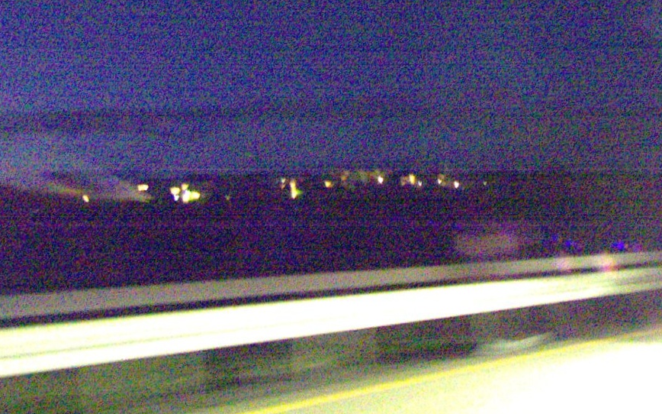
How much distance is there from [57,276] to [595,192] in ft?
127

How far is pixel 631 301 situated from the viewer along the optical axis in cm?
1272

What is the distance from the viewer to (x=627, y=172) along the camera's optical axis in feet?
155

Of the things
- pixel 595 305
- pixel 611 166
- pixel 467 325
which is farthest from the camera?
pixel 611 166

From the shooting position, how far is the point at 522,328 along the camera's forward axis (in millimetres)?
10178

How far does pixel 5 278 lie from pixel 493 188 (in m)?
36.5

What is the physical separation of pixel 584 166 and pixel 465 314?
41527 mm

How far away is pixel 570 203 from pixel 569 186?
13.6 feet

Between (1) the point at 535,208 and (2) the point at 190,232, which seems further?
(2) the point at 190,232

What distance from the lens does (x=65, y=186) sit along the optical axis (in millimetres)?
68928

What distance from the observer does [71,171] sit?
235ft

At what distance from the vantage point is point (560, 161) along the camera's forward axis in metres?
47.7

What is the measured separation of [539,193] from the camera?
48.9 meters

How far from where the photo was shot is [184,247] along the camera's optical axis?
71.5 meters

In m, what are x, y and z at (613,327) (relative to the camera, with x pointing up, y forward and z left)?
(-1.53, 10.03, -3.78)

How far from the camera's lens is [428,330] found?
973cm

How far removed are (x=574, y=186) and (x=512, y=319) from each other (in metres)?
39.3

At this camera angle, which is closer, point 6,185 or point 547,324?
point 547,324

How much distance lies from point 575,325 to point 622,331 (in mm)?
1050

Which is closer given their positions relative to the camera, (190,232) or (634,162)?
(634,162)

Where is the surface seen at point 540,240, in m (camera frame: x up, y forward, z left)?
(-1.92, 45.19, -12.60)

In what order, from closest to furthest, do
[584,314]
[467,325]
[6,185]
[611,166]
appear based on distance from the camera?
[467,325]
[584,314]
[611,166]
[6,185]

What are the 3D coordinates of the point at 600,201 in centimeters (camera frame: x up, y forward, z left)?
(30, 4313, -1550)
